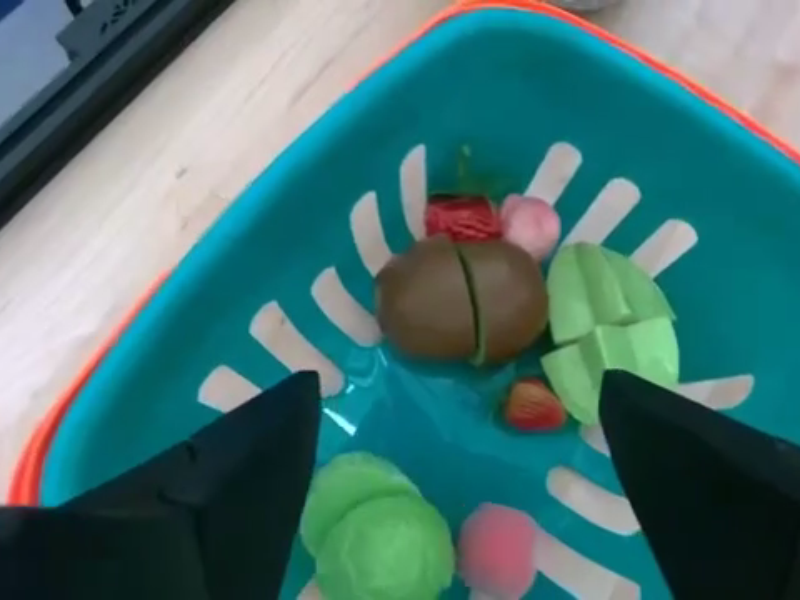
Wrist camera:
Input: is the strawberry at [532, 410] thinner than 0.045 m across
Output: yes
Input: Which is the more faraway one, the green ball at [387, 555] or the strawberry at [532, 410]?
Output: the strawberry
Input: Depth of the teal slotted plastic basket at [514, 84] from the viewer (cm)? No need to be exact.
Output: 19 cm
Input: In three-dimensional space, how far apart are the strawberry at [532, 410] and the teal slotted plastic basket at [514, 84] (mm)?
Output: 120 mm
